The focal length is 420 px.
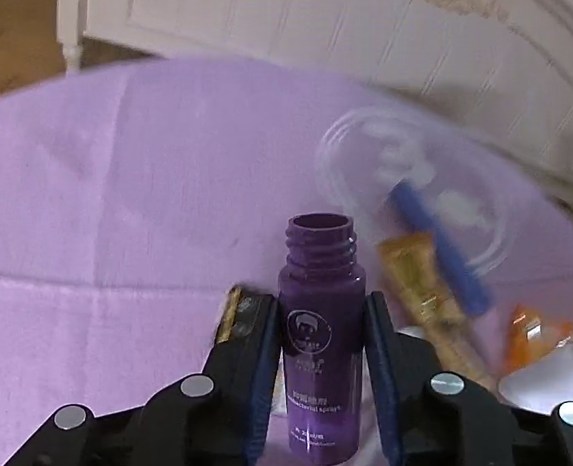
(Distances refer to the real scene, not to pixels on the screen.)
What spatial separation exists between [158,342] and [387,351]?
11.6 centimetres

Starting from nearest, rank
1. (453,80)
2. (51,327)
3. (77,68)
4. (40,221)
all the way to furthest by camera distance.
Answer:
(51,327) < (40,221) < (453,80) < (77,68)

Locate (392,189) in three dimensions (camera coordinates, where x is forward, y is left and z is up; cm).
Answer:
(26.5, -6.8, 2.8)

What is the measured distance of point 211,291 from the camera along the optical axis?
0.198 m

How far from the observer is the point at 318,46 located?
3.185 feet

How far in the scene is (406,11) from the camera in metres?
0.849

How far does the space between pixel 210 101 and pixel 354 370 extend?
0.734ft

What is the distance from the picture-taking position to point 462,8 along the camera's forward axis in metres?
0.805

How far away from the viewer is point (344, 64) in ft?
3.252

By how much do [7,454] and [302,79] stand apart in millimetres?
321

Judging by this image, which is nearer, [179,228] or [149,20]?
[179,228]

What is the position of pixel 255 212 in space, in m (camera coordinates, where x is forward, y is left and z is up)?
(0.235, 0.018, 0.011)

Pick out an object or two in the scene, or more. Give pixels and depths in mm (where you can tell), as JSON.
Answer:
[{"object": "purple spray bottle", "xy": [320, 349], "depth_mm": 112}, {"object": "black card", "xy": [240, 314]}, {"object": "gold sachet", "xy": [425, 294], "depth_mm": 216}, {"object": "purple-clothed round table", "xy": [24, 260], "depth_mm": 177}]

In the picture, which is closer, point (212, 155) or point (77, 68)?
point (212, 155)

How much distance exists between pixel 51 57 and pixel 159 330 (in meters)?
1.432

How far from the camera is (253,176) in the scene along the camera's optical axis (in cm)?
25.2

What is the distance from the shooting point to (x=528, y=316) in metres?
0.226

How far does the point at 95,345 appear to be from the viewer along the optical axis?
0.165 meters
